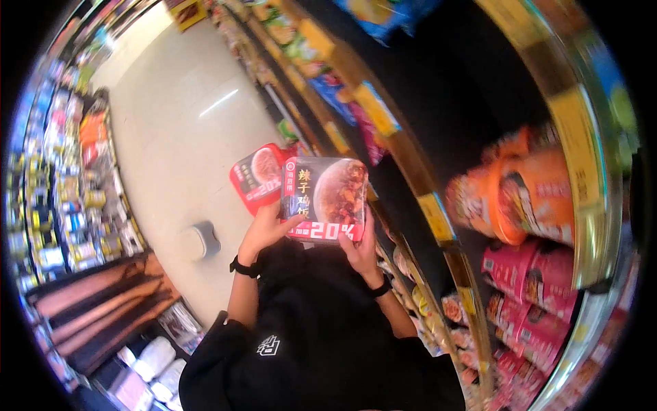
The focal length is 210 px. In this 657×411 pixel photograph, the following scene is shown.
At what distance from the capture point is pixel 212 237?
51.51 inches

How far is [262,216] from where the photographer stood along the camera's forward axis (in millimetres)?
391

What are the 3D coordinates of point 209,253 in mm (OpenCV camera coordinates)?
(-818, 369, 1268)

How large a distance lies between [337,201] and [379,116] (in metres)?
0.184

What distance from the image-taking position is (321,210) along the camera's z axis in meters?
0.416

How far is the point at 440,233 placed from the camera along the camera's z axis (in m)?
0.314

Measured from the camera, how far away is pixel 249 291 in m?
0.384

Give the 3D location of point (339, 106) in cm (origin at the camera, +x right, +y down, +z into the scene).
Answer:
(3.3, -23.9, 49.2)

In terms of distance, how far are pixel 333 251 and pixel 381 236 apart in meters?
0.341

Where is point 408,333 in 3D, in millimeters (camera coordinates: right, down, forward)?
(184, 297, 375)

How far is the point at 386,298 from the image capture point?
1.336ft

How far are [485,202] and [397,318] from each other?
12.59 inches

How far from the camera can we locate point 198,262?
123.2 centimetres

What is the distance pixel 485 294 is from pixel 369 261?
0.282 m

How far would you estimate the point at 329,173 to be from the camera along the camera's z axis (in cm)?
40.8

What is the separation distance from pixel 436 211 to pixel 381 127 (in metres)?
0.159

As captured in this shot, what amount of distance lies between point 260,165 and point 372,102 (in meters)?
0.584

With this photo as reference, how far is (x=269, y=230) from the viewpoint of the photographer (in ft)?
1.271
